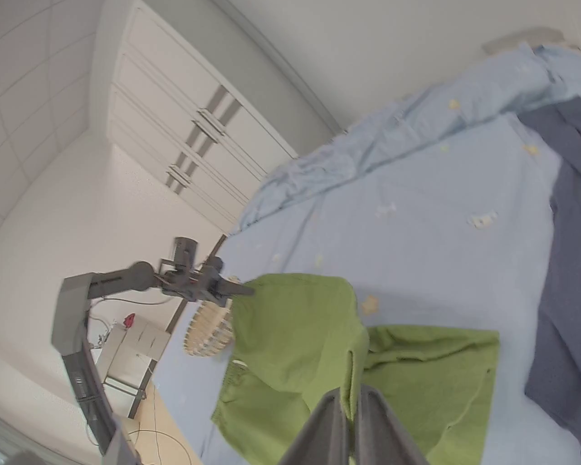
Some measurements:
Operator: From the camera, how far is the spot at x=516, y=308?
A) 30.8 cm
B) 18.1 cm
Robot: B
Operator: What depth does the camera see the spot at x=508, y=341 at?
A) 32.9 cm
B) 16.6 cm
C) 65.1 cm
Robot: B
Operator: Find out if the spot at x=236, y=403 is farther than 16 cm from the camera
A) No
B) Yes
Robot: B
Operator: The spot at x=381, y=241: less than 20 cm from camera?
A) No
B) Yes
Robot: A
